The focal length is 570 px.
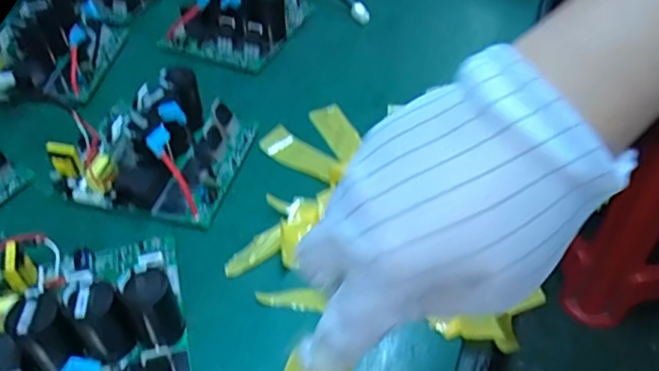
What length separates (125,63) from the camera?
581mm

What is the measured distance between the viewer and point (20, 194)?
46.0 centimetres

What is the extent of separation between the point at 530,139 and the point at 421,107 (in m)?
0.048

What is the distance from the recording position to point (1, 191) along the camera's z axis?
45.3cm

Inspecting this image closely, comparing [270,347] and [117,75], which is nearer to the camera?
[270,347]

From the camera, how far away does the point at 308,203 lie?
44.0 cm

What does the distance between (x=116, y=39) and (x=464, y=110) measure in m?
0.506

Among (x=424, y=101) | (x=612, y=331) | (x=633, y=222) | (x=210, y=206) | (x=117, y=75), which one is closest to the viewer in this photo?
(x=424, y=101)

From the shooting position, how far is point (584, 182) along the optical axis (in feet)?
0.613

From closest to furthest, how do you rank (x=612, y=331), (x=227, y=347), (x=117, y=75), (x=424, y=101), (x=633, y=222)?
1. (x=424, y=101)
2. (x=227, y=347)
3. (x=117, y=75)
4. (x=633, y=222)
5. (x=612, y=331)

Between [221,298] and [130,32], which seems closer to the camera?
[221,298]

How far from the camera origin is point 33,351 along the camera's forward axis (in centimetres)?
32.8

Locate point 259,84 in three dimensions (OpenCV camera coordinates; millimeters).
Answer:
(-69, -99, 566)

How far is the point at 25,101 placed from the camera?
524 millimetres

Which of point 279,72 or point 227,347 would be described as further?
point 279,72

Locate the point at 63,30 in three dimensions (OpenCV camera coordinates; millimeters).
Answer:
(-269, -157, 578)

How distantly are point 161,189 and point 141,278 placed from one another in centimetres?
11.9

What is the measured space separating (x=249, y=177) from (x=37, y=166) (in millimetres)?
176

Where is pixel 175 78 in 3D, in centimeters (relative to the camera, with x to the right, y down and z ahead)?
(-12.9, -9.0, 48.0)

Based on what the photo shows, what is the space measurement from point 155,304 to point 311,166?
0.182 meters

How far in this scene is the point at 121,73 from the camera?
571 millimetres

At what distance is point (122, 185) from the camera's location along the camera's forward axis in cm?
43.0

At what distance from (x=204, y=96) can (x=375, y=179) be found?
1.292ft
